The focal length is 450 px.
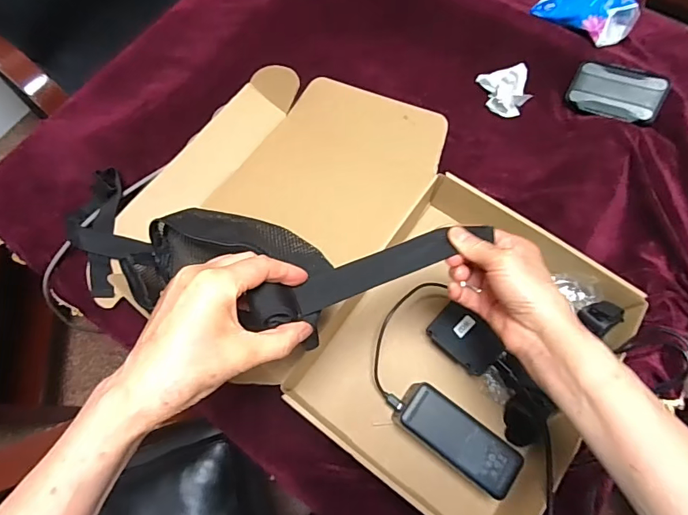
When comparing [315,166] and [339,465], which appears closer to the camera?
[339,465]

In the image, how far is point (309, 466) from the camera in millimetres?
566

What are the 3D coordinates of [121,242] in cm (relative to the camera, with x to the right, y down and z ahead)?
(-30.0, -2.1, 59.5)

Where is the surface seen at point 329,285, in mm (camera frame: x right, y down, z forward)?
(-20, 34, 571)

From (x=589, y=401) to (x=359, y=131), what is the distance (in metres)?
0.435

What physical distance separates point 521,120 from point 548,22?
17.9cm

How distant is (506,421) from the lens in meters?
0.555

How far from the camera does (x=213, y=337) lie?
29.3 centimetres

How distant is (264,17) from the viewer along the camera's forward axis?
2.507 ft

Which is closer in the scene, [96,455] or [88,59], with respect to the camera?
[96,455]

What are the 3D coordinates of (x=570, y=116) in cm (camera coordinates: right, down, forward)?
(36.1, -22.7, 74.2)

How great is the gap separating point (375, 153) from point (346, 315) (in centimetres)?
22.2

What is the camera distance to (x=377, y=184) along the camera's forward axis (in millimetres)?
604

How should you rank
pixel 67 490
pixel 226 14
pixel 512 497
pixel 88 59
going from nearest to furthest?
pixel 67 490
pixel 512 497
pixel 226 14
pixel 88 59

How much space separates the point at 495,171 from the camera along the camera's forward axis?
727 millimetres

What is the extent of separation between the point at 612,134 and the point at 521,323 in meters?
0.485

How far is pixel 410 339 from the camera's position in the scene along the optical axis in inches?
22.81

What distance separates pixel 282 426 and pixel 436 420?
189 millimetres

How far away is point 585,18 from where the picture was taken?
72.2 cm

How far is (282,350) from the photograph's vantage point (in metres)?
0.325

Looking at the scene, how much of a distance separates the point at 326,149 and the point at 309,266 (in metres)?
0.179

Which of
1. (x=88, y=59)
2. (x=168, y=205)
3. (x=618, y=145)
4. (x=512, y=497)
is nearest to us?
(x=512, y=497)

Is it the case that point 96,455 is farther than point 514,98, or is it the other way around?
point 514,98
